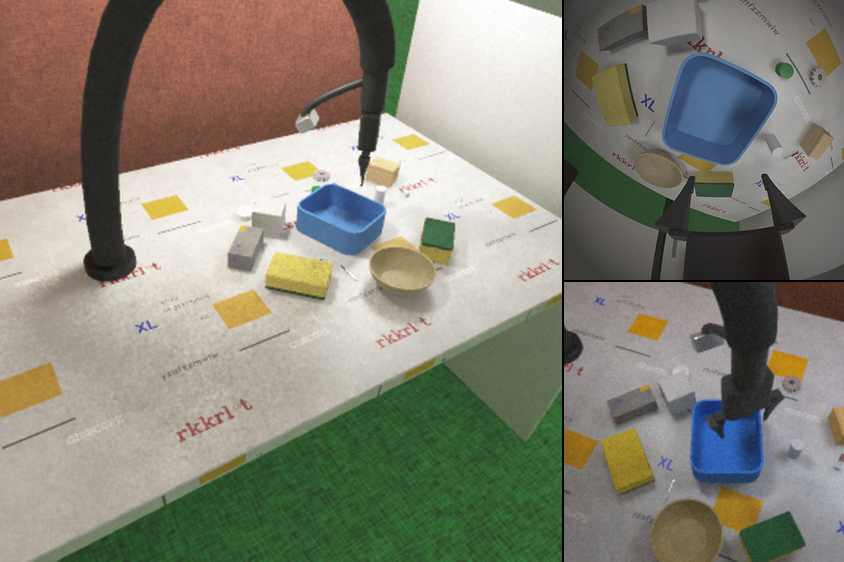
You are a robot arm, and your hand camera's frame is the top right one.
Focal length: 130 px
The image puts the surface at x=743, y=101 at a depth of 198 mm.
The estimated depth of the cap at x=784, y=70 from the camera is 145 mm.
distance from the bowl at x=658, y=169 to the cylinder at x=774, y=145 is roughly 273 mm
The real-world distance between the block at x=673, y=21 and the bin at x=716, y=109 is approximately 149 mm.
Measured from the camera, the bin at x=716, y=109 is 211 mm away.
